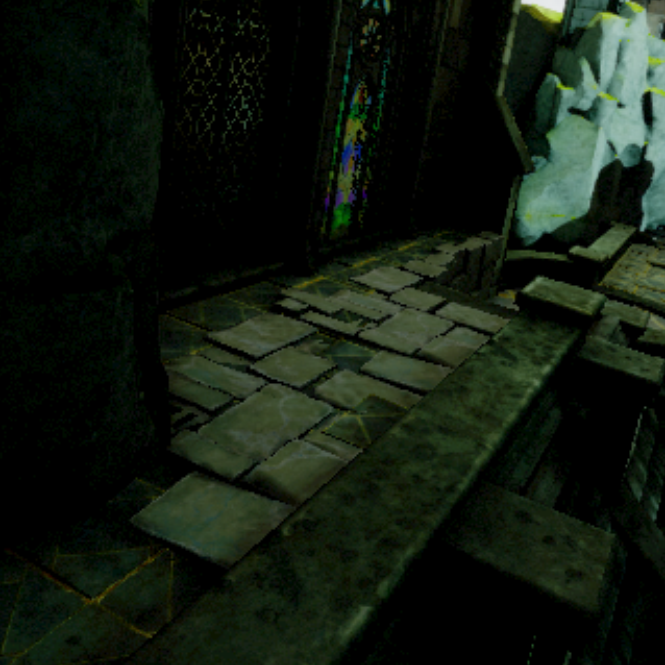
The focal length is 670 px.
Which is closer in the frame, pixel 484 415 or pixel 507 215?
pixel 484 415

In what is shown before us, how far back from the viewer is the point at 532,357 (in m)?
6.37

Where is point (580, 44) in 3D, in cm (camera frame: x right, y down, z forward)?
(857, -996, 2106)

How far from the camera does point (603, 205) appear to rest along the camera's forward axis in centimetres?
2219

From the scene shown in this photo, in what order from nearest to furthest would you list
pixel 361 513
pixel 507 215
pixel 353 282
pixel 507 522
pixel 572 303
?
pixel 361 513, pixel 507 522, pixel 572 303, pixel 353 282, pixel 507 215

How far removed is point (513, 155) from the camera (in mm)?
13304

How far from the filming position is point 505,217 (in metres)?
13.9

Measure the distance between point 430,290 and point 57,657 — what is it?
717cm

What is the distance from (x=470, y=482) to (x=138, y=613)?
6.66 feet

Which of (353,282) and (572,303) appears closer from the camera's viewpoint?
(572,303)

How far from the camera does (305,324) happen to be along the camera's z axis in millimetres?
8208

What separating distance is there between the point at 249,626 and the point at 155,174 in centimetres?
324

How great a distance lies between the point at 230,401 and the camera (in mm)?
6408

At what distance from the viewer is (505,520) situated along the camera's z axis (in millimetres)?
4850

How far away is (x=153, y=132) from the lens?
4.85 m

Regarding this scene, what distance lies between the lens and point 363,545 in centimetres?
379

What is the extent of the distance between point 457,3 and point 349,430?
31.4 ft

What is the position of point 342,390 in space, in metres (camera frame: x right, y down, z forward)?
(0.13, 0.55, 6.83)

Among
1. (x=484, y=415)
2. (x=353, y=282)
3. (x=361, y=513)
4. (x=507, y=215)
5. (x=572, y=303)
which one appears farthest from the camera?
(x=507, y=215)

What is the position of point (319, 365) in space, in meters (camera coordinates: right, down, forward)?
(-0.10, 0.32, 7.24)

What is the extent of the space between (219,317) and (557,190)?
16.9 meters

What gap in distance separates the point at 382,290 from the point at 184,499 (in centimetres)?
520

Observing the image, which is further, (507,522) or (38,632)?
(507,522)
